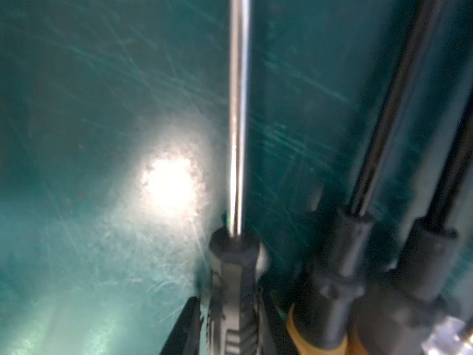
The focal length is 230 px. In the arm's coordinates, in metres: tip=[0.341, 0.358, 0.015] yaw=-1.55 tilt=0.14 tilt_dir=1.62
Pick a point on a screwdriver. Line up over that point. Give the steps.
Screwdriver: pixel (353, 223)
Spot straight below the gripper: (233, 322)
Gap right in the picture ≈ 0.030 m
Gap up in the picture ≈ 0.053 m
Picture right, in the arm's axes = (cos(yaw), sin(yaw)) = (cos(-1.55), sin(-1.55)) = (0.021, -1.000)
Picture up, in the arm's axes = (-sin(yaw), cos(yaw)) = (1.000, 0.021)
Move = gap right × picture right + gap up × picture up = 0.030 × (0.021, -1.000) + 0.053 × (1.000, 0.021) = (0.054, -0.029) m
Goal = tip + move = (0.341, 0.358) + (0.054, -0.029) = (0.395, 0.329) m
Distance to move = √(0.054² + (-0.029)²) = 0.061 m
Lined up to begin with (within 0.02 m)? 0.061 ≥ 0.02, so no
